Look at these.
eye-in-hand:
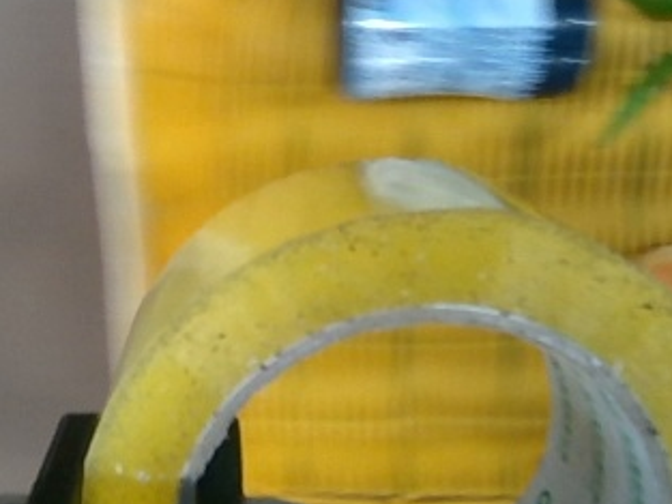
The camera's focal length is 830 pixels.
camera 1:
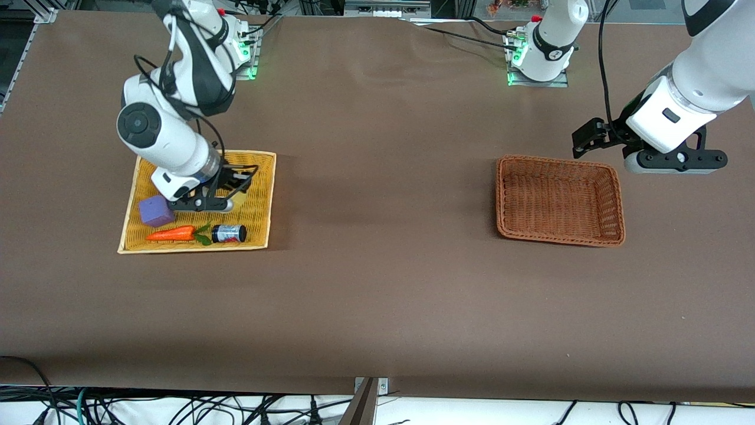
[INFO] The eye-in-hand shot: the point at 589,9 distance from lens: 27.3 centimeters
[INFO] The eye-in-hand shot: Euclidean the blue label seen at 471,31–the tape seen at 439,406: 16.5 centimeters
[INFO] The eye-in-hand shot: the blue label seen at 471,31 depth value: 26.6 centimeters
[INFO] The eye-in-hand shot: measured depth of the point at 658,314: 13.4 centimeters
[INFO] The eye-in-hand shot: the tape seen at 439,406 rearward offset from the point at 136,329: 20.7 centimeters
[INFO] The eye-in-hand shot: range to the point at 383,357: 35.4 centimeters
